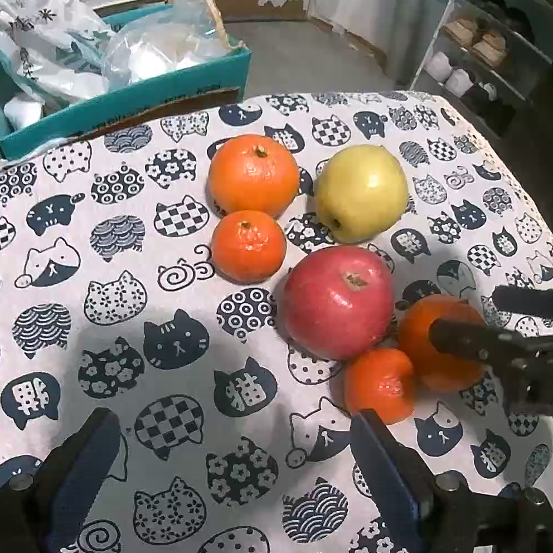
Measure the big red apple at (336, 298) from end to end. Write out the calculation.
Real size ≈ 6.5 cm
Endpoints: (336, 246), (336, 359)
Apparent size = 359 - 246 = 113 px
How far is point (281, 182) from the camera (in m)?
0.212
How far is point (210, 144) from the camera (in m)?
0.260
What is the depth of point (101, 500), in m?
0.161
